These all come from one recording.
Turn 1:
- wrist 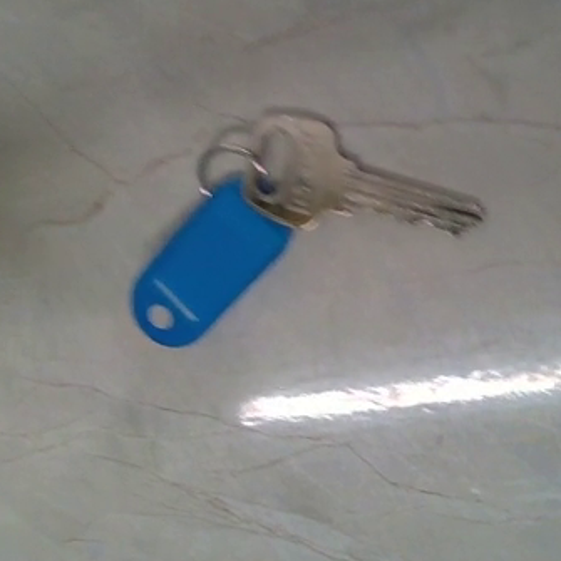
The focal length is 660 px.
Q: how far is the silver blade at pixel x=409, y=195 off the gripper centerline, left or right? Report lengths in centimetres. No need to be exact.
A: It comes to 2 cm right.
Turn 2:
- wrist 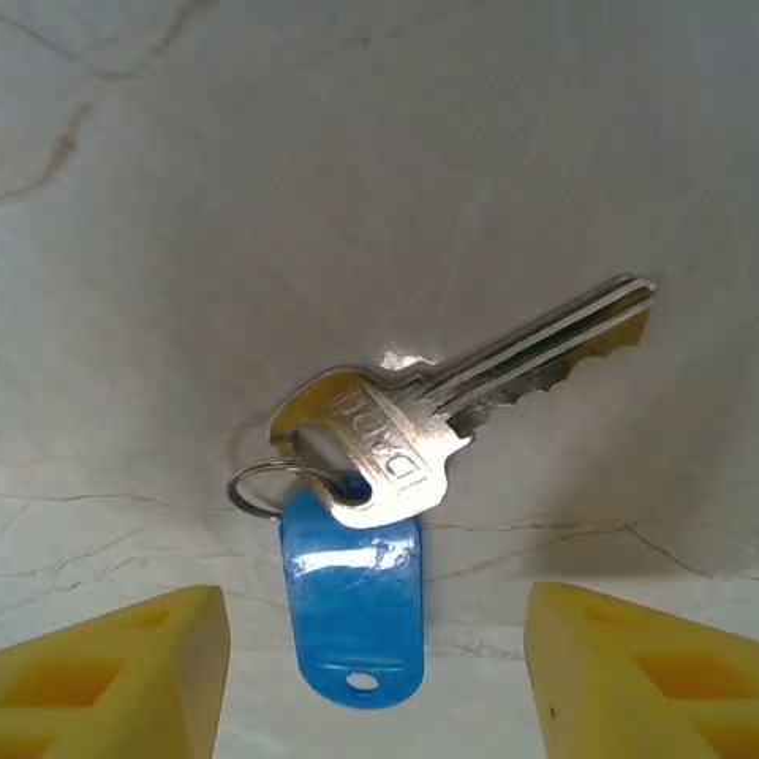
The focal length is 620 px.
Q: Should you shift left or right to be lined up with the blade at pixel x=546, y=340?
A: Right!
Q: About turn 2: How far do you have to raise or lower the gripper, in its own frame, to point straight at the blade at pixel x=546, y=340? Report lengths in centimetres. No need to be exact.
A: 4 cm up.
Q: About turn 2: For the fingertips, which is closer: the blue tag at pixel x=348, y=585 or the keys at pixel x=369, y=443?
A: The blue tag sits closer.
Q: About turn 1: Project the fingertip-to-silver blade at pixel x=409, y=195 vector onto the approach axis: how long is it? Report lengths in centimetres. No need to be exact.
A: 6 cm from the fingertips.
